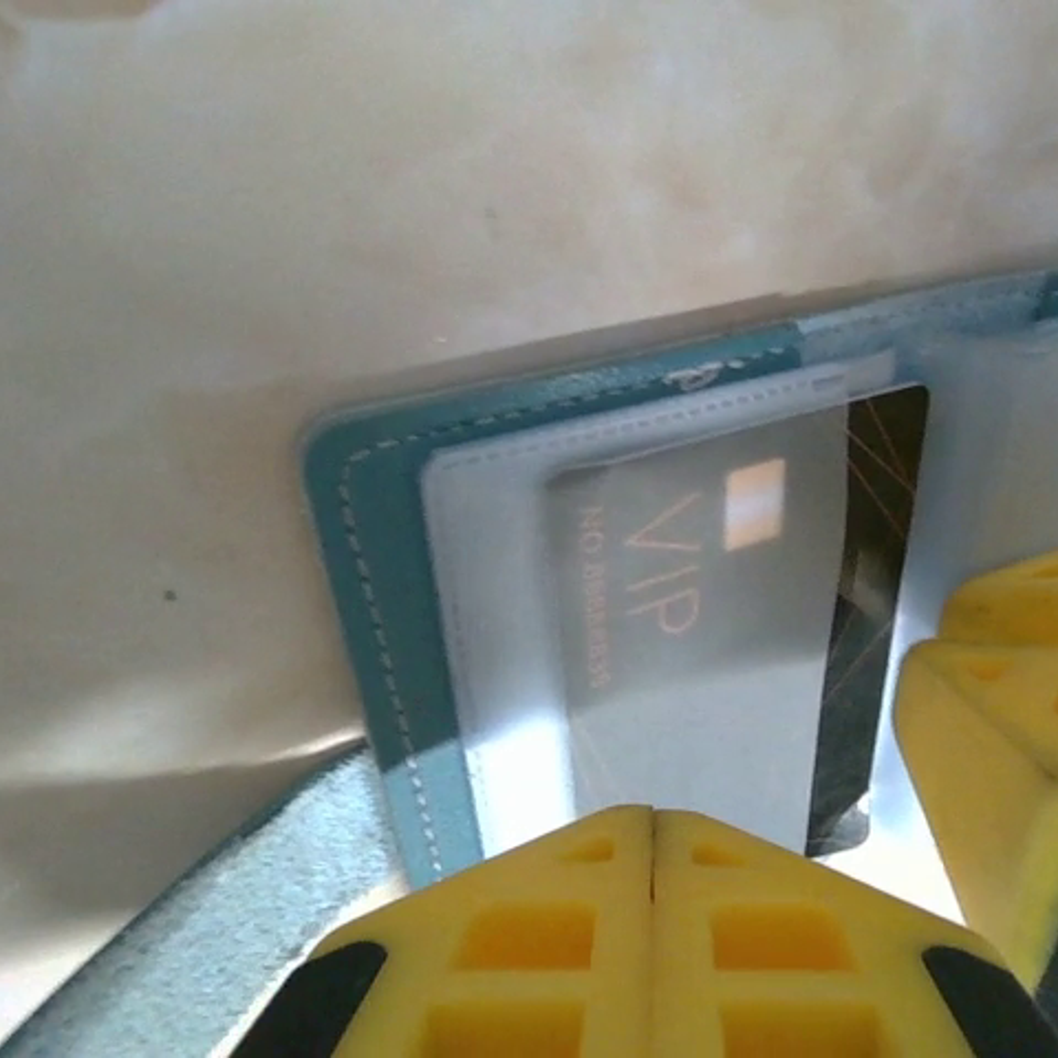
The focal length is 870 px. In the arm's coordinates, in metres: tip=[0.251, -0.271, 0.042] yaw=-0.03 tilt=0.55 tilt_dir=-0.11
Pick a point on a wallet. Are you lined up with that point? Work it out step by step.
Wallet: pixel (364, 574)
Going straight down, the gripper lands at: (564, 737)
Offset right in the picture ~ -0.020 m
Offset up in the picture ~ 0.028 m
Picture right, in the arm's axes = (cos(yaw), sin(yaw)) = (cos(-0.03), sin(-0.03)) = (1.000, -0.030)
Picture up, in the arm's axes = (-sin(yaw), cos(yaw)) = (0.030, 1.000)
Move = offset right * picture right + offset up * picture up = -0.020 * (1.000, -0.030) + 0.028 * (0.030, 1.000) = (-0.019, 0.029) m
New position = tip + move = (0.251, -0.271) + (-0.019, 0.029) = (0.232, -0.242) m
Distance to move = sqrt((-0.019)**2 + 0.029**2) = 0.035 m
Lined up (within 0.02 m)? 0.035 >= 0.02, so no
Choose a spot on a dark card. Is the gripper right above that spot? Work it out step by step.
Dark card: pixel (882, 508)
Going straight down, the gripper lands at: (564, 737)
Offset right in the picture ~ 0.049 m
Offset up in the picture ~ 0.020 m
Picture right, in the arm's axes = (cos(yaw), sin(yaw)) = (cos(-0.03), sin(-0.03)) = (1.000, -0.030)
Picture up, in the arm's axes = (-sin(yaw), cos(yaw)) = (0.030, 1.000)
Move = offset right * picture right + offset up * picture up = 0.049 * (1.000, -0.030) + 0.020 * (0.030, 1.000) = (0.050, 0.019) m
New position = tip + move = (0.251, -0.271) + (0.050, 0.019) = (0.301, -0.252) m
Distance to move = sqrt(0.050**2 + 0.019**2) = 0.053 m
Lined up (within 0.02 m)? 0.053 >= 0.02, so no
